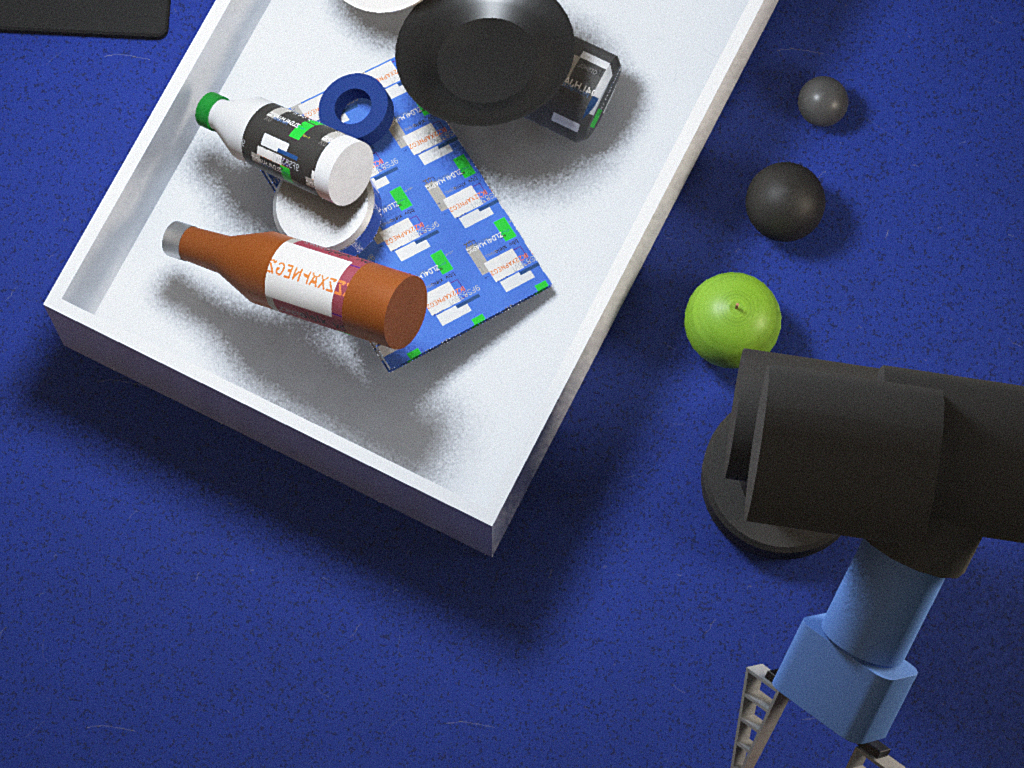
In camera coordinates, the bottle at column 289, row 146 has a depth of 8 ft.
From where the picture was taken, pixel column 374, row 372 is about 8 ft away.
The picture puts the plate at column 484, row 58 at a depth of 8 ft.
The picture puts the ball at column 785, row 201 at a depth of 8 ft.
